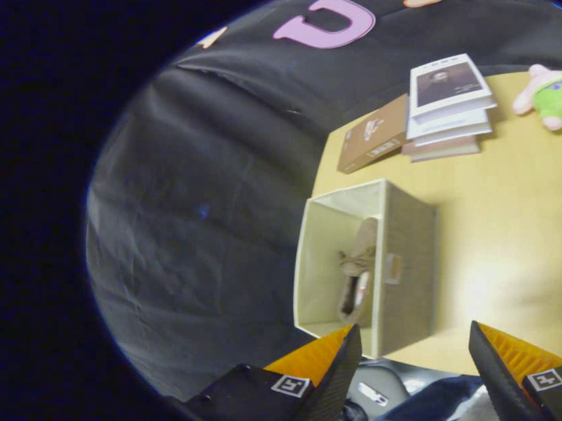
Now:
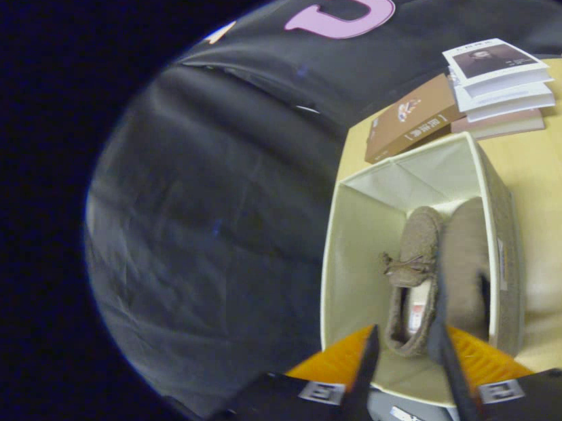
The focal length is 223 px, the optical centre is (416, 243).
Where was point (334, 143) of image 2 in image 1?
[316, 146]
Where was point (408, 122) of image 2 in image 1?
[370, 142]
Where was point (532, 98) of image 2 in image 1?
[468, 127]
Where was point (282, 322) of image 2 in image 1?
[267, 303]
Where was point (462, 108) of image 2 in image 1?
[409, 135]
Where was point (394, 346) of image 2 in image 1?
[343, 316]
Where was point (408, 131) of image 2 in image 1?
[370, 150]
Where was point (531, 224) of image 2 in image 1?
[449, 234]
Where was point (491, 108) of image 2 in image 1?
[433, 136]
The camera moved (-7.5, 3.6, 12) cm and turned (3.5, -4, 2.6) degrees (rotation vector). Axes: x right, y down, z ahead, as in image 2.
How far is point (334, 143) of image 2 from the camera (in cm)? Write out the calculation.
Match in image 1: (316, 146)
Lens distortion: too large to triangulate
Depth ≈ 81.6 cm
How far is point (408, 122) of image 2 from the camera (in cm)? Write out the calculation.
Match in image 1: (370, 142)
Lens distortion: too large to triangulate
Depth ≈ 40.8 cm
